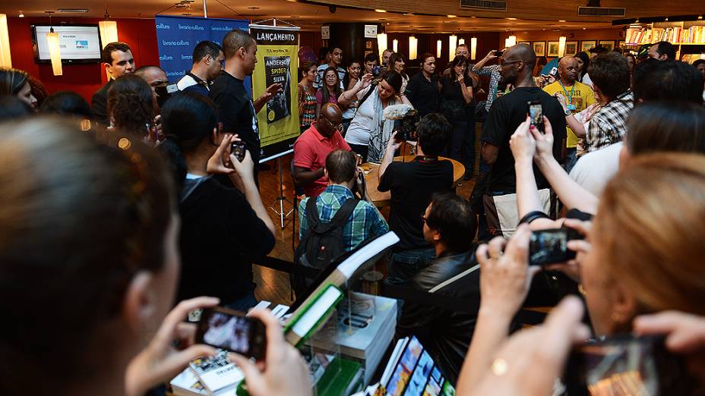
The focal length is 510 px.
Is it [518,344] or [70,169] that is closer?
[70,169]

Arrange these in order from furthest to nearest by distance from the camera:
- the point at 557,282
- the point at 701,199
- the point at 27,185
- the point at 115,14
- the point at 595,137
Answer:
the point at 115,14, the point at 595,137, the point at 557,282, the point at 701,199, the point at 27,185

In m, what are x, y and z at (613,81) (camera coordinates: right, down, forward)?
(1.66, -0.74, 3.27)

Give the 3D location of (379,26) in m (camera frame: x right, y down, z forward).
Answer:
(0.72, -4.56, 13.63)

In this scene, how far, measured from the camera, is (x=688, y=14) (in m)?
11.3

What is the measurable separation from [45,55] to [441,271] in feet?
35.2

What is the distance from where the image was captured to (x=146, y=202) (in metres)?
0.66

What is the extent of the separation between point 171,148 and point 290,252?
10.1ft

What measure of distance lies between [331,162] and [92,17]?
397 inches

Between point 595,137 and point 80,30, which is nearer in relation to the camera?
point 595,137

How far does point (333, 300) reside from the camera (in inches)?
46.8

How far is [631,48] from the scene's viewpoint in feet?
41.3

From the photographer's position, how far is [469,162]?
24.1 feet

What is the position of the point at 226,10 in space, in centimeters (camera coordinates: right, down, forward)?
(-244, -365, 999)

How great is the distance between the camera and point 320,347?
4.55 ft

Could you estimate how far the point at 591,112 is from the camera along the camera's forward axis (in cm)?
418

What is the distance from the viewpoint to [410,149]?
18.4 ft

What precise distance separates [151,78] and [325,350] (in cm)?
328

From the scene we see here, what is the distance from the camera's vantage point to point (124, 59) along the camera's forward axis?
4312 mm

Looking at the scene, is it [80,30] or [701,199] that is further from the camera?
[80,30]

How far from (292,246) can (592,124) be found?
9.75 feet

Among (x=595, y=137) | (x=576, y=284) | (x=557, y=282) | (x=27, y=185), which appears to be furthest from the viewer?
(x=595, y=137)

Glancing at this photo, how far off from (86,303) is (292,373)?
1.20 ft
